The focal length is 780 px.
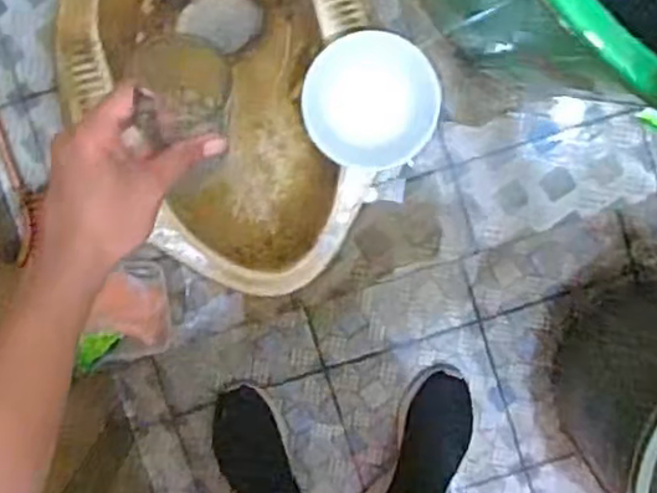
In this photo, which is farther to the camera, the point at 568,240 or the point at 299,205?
the point at 568,240

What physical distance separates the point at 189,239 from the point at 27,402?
1.969 ft

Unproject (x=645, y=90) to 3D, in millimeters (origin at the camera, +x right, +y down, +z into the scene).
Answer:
(180, -90, 450)

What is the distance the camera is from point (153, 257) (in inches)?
39.03

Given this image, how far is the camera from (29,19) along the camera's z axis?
3.183 feet

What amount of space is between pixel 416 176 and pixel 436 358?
351mm

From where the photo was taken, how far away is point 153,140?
1.763 ft

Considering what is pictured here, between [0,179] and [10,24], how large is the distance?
0.200 metres

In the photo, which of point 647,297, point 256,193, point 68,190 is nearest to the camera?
point 68,190

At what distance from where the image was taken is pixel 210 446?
4.093ft

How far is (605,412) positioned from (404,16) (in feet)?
2.228

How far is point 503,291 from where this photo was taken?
1221mm

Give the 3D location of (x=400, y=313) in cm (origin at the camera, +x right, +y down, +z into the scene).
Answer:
(10.9, 10.0, 121.6)

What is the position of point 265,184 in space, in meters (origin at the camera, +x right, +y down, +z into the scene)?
(-0.085, -0.084, 1.034)

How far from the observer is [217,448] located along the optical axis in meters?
1.246

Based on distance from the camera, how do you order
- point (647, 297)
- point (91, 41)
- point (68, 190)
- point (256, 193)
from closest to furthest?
point (68, 190)
point (91, 41)
point (256, 193)
point (647, 297)

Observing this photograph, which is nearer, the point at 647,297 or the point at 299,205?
the point at 299,205

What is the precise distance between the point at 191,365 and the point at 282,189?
0.351m

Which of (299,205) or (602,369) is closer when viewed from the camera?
(299,205)

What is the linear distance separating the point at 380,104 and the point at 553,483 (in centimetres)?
70.0

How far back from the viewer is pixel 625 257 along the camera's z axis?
1210mm

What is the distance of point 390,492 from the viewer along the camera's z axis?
48.51 inches

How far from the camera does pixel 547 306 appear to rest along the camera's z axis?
122.6cm
